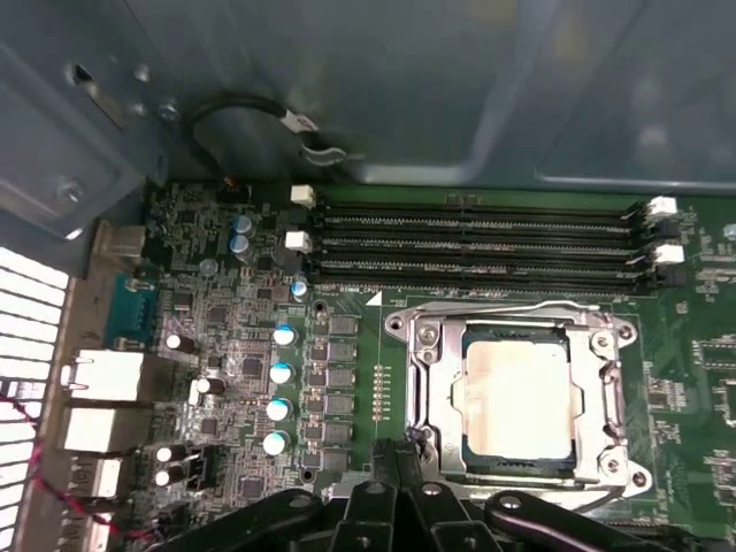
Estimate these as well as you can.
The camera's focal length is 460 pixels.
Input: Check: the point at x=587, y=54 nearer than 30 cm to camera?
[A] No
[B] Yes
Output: [B]
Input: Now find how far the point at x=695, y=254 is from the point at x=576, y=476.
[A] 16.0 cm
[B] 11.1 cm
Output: [B]
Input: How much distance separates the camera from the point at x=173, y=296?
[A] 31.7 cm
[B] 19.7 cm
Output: [B]
